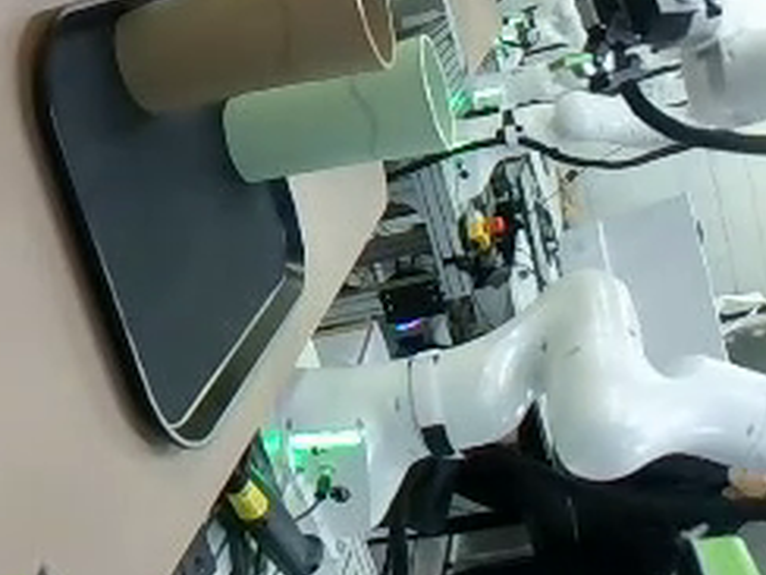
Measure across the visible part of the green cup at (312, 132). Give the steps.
Physical size ≈ 16.5 cm
Opposite edges: (232, 160), (446, 87)
Size in the image = √((446 − 232)² + (160 − 87)²) = 226 px
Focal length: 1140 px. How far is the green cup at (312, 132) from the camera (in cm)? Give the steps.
Depth = focal length × physical size ÷ size in the image = 1140 × 16.5 ÷ 226 = 83.2 cm
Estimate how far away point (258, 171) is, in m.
0.83
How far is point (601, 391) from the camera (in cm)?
108.2
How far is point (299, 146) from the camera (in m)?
0.81
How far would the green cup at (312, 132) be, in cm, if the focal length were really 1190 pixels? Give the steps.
Depth = focal length × physical size ÷ size in the image = 1190 × 16.5 ÷ 226 = 86.9 cm
